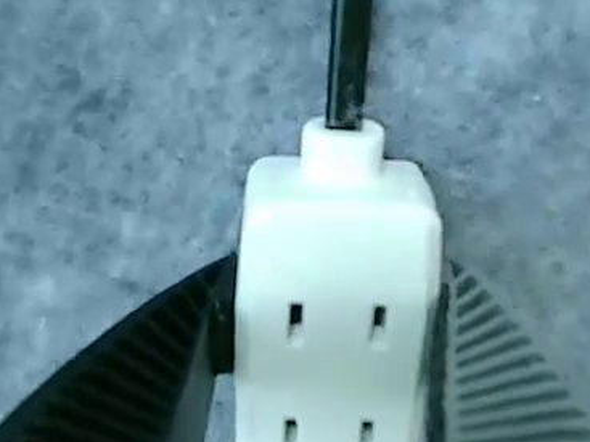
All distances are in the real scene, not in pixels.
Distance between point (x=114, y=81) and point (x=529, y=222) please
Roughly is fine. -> 3 inches
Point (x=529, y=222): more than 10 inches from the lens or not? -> no
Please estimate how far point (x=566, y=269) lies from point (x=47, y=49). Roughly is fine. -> 4 inches
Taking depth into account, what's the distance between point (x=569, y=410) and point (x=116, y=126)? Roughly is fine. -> 3 inches
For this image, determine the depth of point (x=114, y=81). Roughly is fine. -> 4 inches
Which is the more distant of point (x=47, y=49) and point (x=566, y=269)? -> point (x=566, y=269)
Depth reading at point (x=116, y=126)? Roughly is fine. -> 4 inches
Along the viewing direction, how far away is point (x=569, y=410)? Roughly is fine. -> 4 inches
